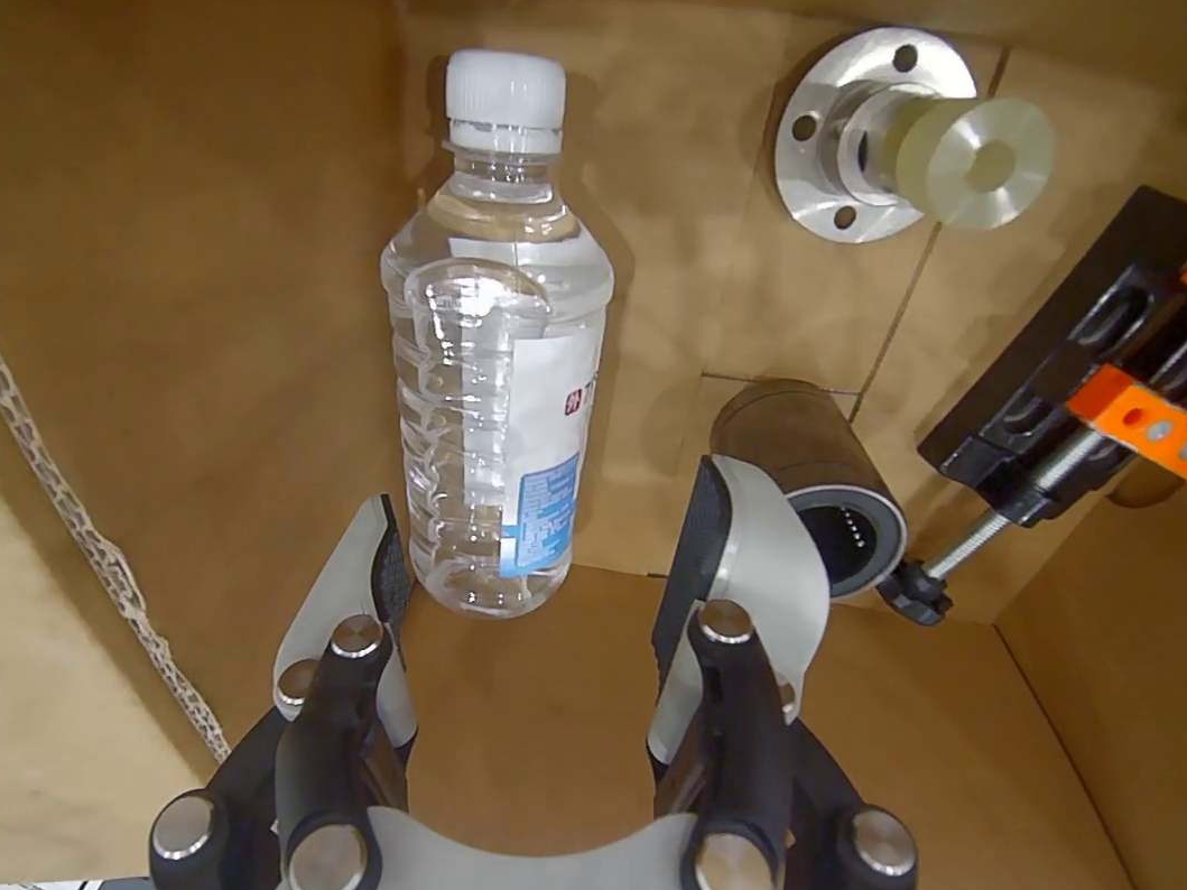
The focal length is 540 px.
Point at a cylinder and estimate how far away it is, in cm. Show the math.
Pixel: (787, 428)
Edges: (744, 390), (891, 569)
Size in the image = √((891 − 744)² + (569 − 390)²) = 232 px
Physical size ≈ 7.9 cm
Depth = focal length × physical size ÷ size in the image = 540 × 7.9 ÷ 232 = 18.4 cm
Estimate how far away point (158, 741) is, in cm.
11.9
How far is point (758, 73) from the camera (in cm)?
15.3
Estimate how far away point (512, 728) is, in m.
0.201
